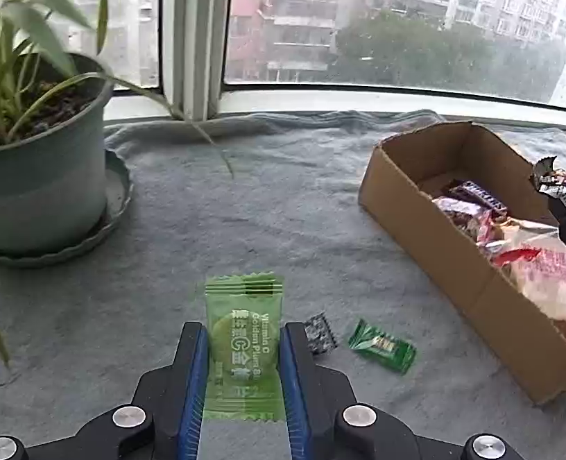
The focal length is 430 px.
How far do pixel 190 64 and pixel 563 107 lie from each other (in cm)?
69.3

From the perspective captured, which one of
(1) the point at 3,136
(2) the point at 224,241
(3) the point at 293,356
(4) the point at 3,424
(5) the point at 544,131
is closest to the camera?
(3) the point at 293,356

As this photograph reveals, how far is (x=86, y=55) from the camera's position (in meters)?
0.29

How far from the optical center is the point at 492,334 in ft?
0.95

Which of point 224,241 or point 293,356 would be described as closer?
point 293,356

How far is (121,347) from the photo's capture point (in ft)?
0.83

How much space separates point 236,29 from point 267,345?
0.39 meters

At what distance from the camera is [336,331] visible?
0.29m

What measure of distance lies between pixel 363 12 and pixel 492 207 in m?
0.27

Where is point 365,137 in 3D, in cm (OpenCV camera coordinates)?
(9.6, -10.6, 47.8)

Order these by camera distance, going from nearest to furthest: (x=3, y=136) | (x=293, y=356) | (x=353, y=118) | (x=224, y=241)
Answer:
(x=293, y=356)
(x=3, y=136)
(x=224, y=241)
(x=353, y=118)

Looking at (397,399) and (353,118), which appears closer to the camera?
(397,399)

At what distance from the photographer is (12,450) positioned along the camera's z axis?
0.191ft

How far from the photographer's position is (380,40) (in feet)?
1.58

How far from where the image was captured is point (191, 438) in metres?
0.07

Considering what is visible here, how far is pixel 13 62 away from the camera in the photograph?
21.7 cm

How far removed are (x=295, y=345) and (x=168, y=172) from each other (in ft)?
1.01

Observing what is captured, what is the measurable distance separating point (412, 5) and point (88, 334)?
494 mm

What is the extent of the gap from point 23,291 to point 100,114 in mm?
140

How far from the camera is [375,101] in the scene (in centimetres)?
51.5

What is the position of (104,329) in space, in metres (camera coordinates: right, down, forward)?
(-0.117, 0.067, 0.260)

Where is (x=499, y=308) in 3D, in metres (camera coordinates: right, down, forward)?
(0.157, 0.056, 0.276)

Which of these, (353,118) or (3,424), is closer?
(3,424)
